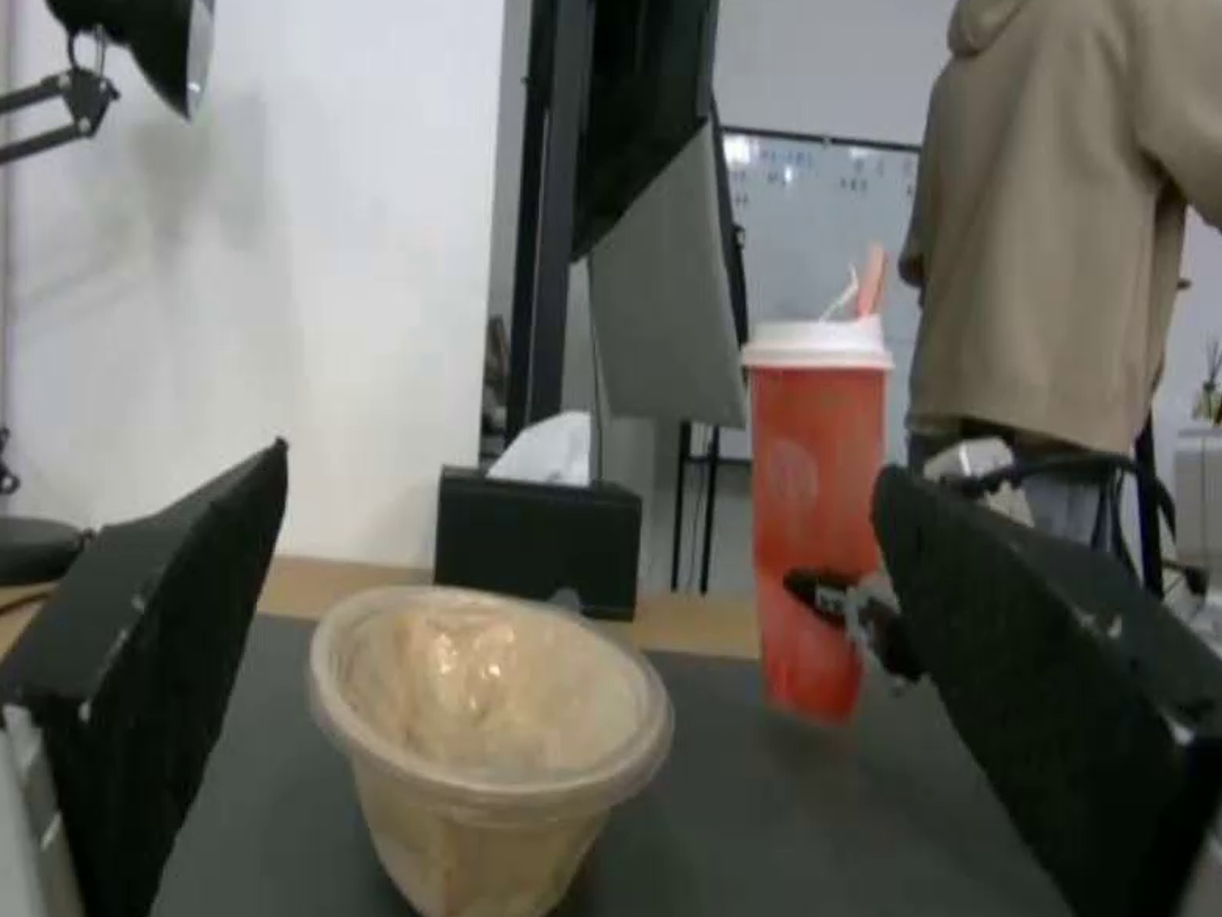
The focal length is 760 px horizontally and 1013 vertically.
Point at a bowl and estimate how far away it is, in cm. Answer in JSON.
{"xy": [491, 721], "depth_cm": 39.3}
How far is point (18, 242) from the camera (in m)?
0.84
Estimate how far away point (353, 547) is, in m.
0.86
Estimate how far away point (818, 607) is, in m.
0.42
